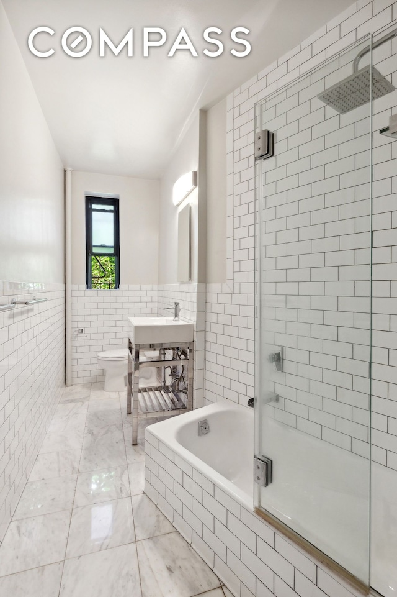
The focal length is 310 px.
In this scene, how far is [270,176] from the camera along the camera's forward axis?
4.33ft

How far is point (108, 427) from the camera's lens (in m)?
2.84

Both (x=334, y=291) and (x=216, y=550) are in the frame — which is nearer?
(x=334, y=291)

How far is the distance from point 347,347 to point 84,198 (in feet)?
13.0

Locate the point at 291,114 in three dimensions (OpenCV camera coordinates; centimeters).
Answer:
(37, -72, 123)

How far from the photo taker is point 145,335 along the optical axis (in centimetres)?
259

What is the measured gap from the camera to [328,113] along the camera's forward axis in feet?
3.69

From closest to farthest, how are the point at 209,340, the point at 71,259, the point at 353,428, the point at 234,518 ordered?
the point at 353,428 → the point at 234,518 → the point at 209,340 → the point at 71,259

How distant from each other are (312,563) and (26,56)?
304 centimetres

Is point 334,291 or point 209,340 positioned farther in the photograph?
point 209,340

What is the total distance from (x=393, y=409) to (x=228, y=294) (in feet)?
4.44

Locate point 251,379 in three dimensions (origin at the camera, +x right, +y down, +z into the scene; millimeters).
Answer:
(383, 583, 2260)

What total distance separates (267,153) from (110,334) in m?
3.43

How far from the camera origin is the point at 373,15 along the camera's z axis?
4.98 ft

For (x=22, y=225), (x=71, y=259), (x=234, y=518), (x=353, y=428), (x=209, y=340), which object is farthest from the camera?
(x=71, y=259)

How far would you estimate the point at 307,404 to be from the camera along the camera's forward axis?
3.84 ft

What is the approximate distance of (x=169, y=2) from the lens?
65.8 inches

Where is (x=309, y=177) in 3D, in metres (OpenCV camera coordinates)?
(0.42, -0.46, 1.19)

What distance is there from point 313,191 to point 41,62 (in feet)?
6.88

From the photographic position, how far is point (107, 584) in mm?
1329

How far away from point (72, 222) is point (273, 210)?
344cm

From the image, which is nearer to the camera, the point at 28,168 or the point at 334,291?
the point at 334,291

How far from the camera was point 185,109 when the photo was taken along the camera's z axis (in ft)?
8.81
